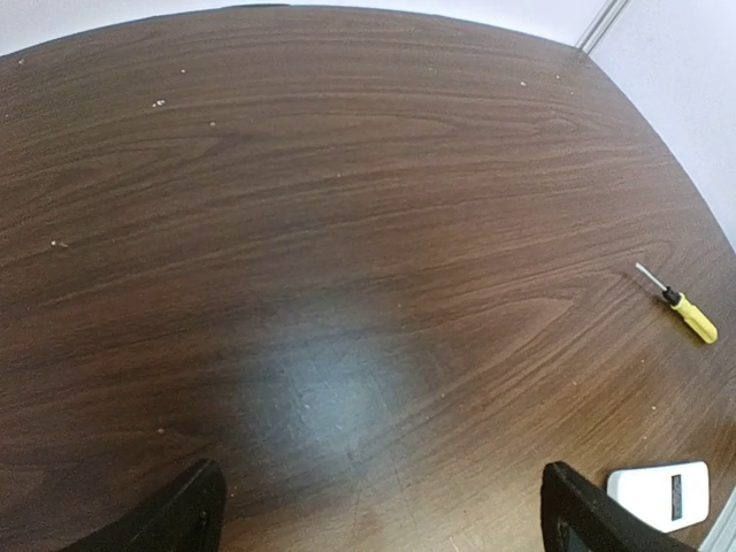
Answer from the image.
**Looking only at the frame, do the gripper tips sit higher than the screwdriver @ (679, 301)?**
No.

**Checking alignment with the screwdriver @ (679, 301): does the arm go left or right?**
Right.

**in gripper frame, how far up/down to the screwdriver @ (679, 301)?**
Down by 5.4 cm.

